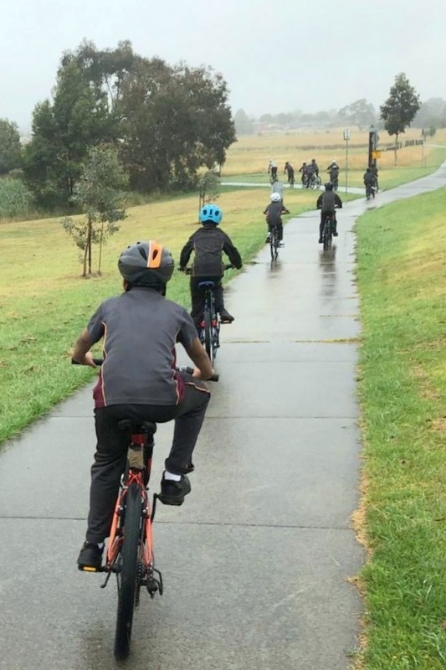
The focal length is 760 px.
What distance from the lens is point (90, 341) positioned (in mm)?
3549

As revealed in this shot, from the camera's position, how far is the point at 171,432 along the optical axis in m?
6.13

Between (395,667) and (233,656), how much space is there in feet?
2.19

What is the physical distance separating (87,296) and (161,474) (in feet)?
32.4

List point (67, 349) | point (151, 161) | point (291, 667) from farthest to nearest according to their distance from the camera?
point (151, 161) > point (67, 349) > point (291, 667)

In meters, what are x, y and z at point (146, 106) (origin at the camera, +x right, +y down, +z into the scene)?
(-5.87, -17.58, 58.75)

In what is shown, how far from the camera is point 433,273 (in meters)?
13.2

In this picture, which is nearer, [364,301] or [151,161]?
[364,301]

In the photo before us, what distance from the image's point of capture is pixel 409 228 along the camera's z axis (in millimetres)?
20781

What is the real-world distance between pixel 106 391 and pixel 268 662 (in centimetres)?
130

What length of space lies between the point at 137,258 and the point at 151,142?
58.1 m

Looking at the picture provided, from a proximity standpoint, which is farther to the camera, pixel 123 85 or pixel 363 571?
pixel 123 85

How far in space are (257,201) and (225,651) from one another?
131ft

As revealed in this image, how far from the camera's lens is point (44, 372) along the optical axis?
830 cm

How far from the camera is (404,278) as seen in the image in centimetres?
1329

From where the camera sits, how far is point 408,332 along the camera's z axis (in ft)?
29.9

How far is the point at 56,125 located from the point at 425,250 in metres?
44.0

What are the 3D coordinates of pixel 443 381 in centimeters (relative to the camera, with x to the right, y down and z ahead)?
(199, 42, 689)

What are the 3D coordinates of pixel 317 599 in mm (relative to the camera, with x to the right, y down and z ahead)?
(446, 1245, 3594)

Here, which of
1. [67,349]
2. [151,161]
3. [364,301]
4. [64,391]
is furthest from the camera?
[151,161]

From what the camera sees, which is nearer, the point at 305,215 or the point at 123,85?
the point at 305,215

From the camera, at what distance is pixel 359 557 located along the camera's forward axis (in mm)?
3969

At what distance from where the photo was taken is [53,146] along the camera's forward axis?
2130 inches
